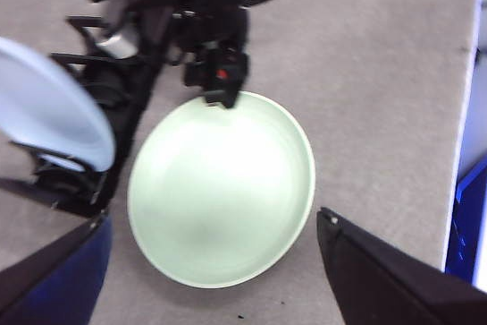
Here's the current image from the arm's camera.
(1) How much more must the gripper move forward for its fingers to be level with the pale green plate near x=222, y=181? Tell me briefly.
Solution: The pale green plate near x=222, y=181 is 26.9 centimetres ahead.
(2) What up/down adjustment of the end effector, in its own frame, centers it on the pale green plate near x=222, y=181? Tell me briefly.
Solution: The gripper should go 11.7 centimetres down.
